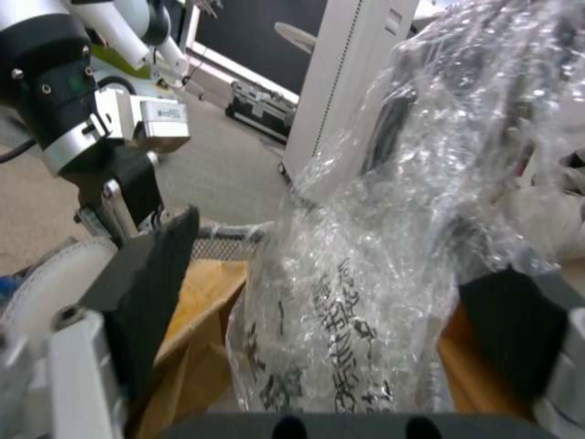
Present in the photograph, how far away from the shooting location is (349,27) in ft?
4.71

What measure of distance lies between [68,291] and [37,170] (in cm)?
94.8

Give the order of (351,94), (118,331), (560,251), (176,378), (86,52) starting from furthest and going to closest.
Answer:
(351,94), (560,251), (86,52), (176,378), (118,331)

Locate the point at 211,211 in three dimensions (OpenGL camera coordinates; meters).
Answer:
(-0.315, 0.025, -1.137)

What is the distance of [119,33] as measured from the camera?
0.96 metres

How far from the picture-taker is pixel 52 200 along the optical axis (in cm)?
78.8

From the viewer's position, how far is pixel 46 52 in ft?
0.62

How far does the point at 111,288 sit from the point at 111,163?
15.8cm

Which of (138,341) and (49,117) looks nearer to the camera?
(138,341)

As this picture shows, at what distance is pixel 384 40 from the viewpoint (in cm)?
144.5

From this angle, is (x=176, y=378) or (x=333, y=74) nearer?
(x=176, y=378)

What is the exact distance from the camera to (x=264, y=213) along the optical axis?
1.34m

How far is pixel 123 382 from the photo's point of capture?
0.250 ft

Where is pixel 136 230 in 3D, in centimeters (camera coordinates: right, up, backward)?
(-11.5, -0.6, -21.6)

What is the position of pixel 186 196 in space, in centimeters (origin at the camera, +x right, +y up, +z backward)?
(-41.3, 7.2, -114.4)

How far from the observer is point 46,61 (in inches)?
7.49

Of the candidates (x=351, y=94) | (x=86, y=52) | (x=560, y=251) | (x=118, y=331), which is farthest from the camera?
(x=351, y=94)

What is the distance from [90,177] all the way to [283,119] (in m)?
2.82

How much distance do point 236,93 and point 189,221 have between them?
2901mm

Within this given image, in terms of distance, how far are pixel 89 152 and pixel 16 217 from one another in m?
0.70

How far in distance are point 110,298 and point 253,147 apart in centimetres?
227.1

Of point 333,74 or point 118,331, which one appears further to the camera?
point 333,74

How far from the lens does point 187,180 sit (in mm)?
1284
